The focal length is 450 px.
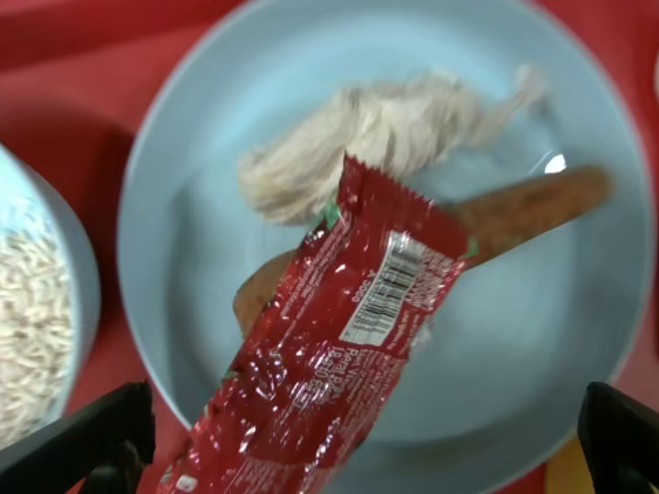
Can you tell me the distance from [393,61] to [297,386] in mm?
117

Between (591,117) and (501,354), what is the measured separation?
98 millimetres

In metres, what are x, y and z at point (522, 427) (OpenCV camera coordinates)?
(0.074, 0.069, 0.163)

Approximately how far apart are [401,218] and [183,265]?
0.08m

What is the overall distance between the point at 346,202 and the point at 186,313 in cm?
7.6

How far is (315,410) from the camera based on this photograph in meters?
0.12

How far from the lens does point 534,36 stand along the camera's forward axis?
0.15 meters

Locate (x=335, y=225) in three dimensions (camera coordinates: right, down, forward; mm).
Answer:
(2, -5, 110)

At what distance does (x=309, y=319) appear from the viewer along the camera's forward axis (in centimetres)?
11.6

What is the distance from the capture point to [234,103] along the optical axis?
6.11 inches

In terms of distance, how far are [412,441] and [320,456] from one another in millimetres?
57

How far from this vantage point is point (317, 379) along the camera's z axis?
0.12 meters

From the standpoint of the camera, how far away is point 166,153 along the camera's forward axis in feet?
0.47

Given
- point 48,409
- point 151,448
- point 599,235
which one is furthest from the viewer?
point 599,235

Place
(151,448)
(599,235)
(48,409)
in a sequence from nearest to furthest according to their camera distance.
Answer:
(151,448), (48,409), (599,235)

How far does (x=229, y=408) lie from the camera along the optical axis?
4.64 inches

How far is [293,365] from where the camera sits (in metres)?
0.12

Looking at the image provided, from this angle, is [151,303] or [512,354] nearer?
[151,303]

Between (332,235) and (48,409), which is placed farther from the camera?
(48,409)

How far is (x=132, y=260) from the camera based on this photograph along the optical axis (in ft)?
0.45

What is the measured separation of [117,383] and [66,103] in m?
0.10

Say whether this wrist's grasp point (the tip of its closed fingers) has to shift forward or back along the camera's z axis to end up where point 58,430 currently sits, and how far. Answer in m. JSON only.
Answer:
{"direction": "back", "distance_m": 0.021}

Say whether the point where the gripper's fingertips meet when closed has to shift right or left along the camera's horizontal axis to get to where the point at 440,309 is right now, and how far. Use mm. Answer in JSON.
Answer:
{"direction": "right", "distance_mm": 35}

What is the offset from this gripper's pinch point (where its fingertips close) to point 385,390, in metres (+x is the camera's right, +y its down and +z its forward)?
(0.009, 0.009, 0.038)

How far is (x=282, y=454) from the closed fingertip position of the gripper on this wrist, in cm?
4.1

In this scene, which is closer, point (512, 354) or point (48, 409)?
point (48, 409)

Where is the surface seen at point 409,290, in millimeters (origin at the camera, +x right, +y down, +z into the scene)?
(23, 12, 124)
